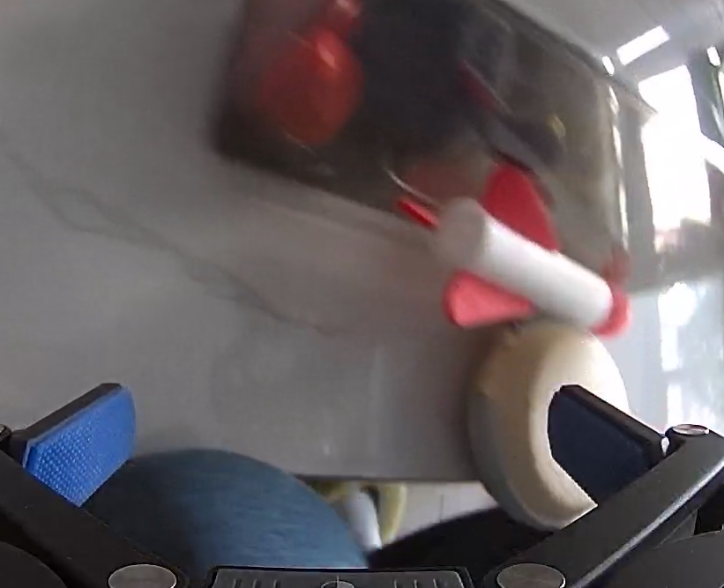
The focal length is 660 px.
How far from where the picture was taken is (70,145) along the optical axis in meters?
0.229

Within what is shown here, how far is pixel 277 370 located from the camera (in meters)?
0.258

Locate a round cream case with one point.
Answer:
(538, 425)

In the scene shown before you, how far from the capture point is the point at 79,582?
63 millimetres

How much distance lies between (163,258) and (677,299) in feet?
1.186

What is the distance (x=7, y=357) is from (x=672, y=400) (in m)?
0.395

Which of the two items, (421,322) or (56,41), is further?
(421,322)

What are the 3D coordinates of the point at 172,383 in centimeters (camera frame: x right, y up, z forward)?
(-6.9, -3.4, 23.4)

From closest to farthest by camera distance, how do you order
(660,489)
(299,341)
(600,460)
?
(660,489) → (600,460) → (299,341)

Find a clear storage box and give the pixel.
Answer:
(423, 72)

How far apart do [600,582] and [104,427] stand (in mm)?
90

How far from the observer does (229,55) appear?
274 millimetres

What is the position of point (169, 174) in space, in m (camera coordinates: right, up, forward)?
(-0.076, 0.047, 0.249)

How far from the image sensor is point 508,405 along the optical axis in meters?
0.294

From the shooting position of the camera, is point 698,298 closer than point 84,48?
No

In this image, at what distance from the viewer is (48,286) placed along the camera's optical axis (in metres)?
0.215

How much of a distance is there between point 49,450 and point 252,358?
15.7 centimetres

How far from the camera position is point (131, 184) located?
23.9cm

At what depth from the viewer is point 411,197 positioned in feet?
0.950
